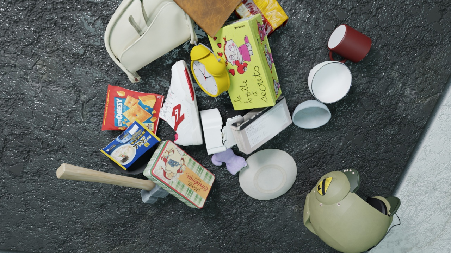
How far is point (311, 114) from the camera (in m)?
0.907
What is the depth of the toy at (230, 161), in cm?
97.4
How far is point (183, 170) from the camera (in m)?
0.890
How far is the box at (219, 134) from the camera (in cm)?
89.5
